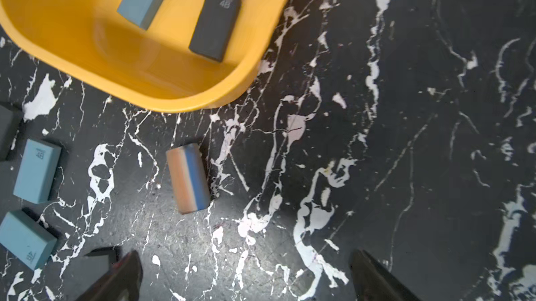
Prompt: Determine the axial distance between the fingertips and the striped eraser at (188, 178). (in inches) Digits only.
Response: 2.6

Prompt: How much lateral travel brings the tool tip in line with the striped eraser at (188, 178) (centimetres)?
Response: left by 4.2

